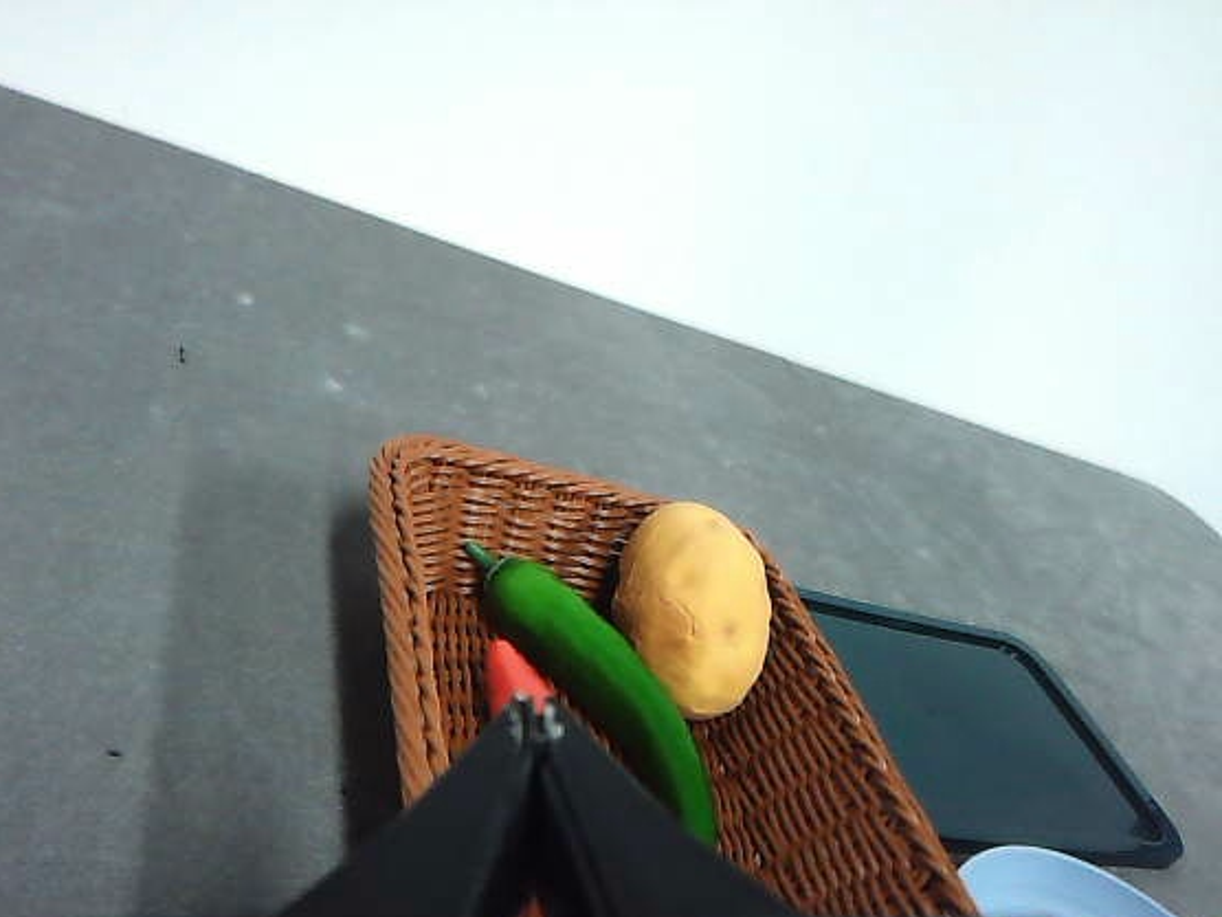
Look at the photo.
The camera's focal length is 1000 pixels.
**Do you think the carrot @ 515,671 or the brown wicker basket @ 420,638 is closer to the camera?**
The brown wicker basket.

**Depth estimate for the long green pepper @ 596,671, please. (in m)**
0.381 m.

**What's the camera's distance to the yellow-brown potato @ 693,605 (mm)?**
387 mm.

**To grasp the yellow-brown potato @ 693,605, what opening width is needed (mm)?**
66 mm.

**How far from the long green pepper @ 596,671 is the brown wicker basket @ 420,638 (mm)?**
98 mm.

